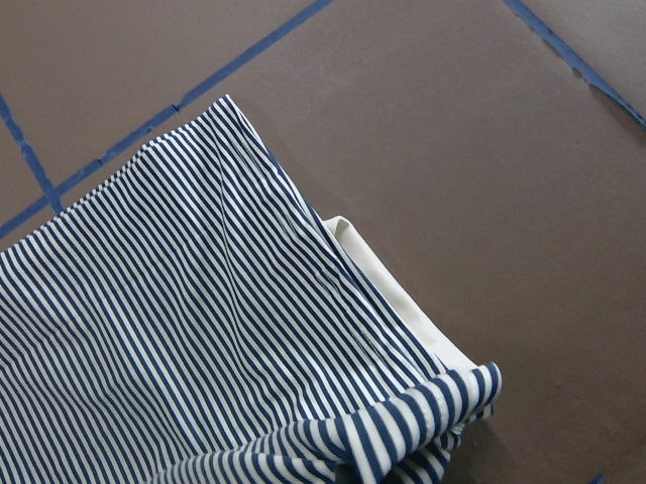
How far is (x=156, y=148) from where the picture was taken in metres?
0.365

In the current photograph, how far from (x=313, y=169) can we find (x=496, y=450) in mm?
230

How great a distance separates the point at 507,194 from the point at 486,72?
99mm

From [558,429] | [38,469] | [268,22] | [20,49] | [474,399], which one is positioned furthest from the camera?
[20,49]

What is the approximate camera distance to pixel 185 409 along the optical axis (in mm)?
324

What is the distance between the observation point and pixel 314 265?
0.330 meters

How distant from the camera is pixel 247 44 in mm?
395

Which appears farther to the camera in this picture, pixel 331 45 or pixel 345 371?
pixel 331 45

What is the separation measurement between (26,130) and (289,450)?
351mm

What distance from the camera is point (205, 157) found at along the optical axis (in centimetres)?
36.8

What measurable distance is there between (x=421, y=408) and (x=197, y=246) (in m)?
0.196

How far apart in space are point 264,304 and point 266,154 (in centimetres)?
11.4

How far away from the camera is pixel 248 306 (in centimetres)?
33.3

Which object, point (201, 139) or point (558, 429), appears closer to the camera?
point (558, 429)

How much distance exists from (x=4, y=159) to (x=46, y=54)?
0.104 m

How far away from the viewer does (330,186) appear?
355 mm

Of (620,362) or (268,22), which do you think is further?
(268,22)

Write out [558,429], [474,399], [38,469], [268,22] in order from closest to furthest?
1. [474,399]
2. [558,429]
3. [38,469]
4. [268,22]

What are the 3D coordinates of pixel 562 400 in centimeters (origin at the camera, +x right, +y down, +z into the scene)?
(15.2, 10.2, 29.7)

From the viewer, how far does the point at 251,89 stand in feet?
1.260

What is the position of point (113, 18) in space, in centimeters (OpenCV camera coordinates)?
(-19.1, -20.2, 42.3)

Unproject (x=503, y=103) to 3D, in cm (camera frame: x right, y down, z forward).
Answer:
(13.4, -10.3, 35.0)

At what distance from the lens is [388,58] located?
1.221 feet
